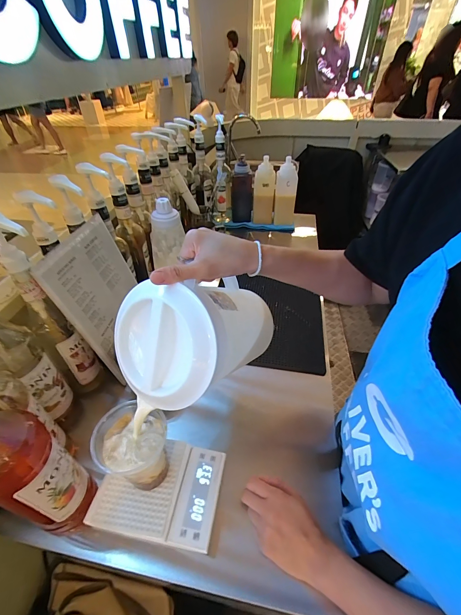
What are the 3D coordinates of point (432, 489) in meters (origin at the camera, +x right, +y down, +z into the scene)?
(0.145, 0.130, 0.205)

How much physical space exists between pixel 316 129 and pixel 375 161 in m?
0.464

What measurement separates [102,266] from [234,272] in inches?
13.41

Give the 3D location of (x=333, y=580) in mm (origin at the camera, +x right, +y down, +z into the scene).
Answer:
(122, 326, 340)

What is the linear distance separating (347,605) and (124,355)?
38.2 cm

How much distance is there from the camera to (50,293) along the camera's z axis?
0.447 meters

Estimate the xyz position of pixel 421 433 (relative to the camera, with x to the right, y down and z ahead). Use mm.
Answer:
(139, 91, 206)

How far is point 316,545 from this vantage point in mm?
372

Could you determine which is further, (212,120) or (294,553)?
(212,120)

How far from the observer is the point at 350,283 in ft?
1.314

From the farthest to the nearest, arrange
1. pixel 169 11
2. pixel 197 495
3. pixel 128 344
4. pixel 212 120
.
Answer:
pixel 212 120
pixel 169 11
pixel 197 495
pixel 128 344

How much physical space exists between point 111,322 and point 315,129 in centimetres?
206.8

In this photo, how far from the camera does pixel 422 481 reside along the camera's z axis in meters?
0.216

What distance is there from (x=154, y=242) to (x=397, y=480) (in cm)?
64.9

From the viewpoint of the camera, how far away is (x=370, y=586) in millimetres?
320

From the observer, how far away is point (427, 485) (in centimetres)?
21.1

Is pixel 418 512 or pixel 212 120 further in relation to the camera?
pixel 212 120

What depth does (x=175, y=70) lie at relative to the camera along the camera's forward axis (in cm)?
115.2

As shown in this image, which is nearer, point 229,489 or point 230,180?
point 229,489

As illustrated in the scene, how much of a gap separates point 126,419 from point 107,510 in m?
0.139

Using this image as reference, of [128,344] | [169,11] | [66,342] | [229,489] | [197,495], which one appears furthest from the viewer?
[169,11]

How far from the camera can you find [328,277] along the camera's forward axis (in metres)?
0.389

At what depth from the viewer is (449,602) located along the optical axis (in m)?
0.189
